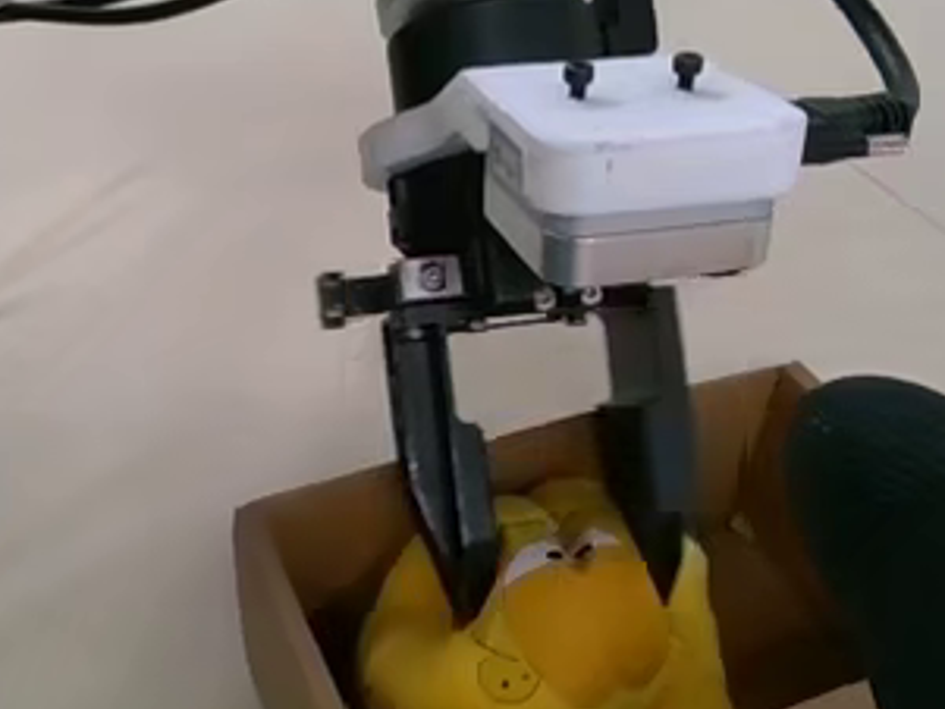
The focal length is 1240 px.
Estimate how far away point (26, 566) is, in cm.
35.2
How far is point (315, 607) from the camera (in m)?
0.292
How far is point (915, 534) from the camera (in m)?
0.080
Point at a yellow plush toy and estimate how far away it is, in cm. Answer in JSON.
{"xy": [579, 676], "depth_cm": 24.4}
